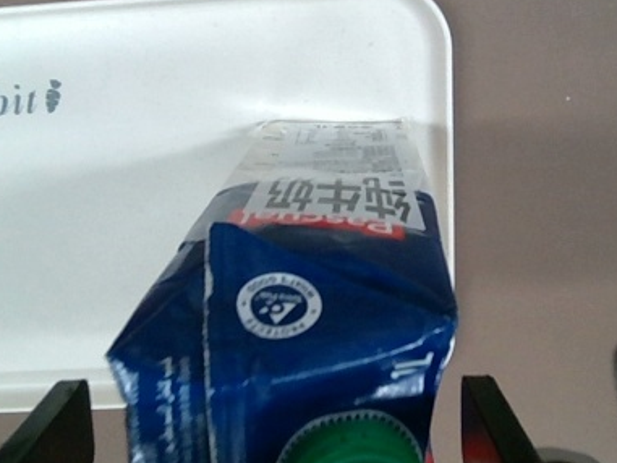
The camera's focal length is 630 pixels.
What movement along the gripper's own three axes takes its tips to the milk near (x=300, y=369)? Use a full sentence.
The three-part move needed to put the fingertips on the milk near (x=300, y=369) is 0.3 inches to the right, 1.0 inches up and 1.8 inches back.

